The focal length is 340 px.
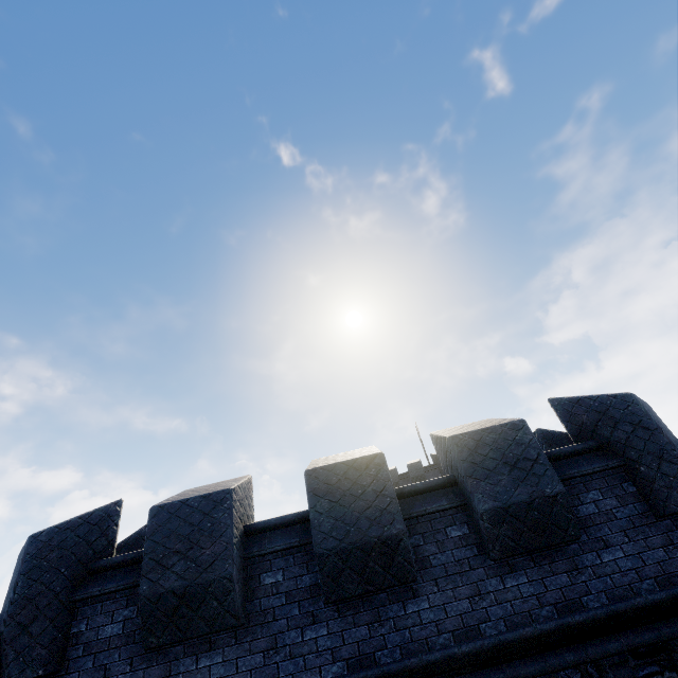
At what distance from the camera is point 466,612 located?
4.77 meters

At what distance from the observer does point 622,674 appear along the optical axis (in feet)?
14.4

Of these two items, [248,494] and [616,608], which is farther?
[248,494]

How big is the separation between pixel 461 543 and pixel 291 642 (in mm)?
2821

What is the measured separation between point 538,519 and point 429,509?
1.56 m

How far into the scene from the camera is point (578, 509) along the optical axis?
538 centimetres

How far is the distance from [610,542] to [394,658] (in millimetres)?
3593

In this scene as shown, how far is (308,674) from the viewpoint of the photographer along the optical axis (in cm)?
455

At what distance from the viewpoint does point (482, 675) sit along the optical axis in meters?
4.46

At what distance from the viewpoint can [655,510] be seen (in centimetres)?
525

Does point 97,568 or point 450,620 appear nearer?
point 450,620

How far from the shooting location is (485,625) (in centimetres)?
468

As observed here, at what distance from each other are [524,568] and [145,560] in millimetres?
5621

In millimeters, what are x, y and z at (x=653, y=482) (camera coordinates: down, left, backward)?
(2261, -4948, -5340)

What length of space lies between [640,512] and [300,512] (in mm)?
5376

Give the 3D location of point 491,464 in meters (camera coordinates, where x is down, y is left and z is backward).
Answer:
(2.00, -2.43, -5.41)

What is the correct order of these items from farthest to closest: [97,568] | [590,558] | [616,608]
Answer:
[97,568], [590,558], [616,608]

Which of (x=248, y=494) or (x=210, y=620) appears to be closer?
(x=210, y=620)

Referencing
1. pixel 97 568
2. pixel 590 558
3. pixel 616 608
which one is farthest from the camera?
pixel 97 568

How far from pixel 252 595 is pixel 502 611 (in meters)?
3.61

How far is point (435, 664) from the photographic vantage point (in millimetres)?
4484

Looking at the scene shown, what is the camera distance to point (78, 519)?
582 cm

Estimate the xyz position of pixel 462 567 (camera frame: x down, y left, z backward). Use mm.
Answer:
(3420, -1849, -5078)
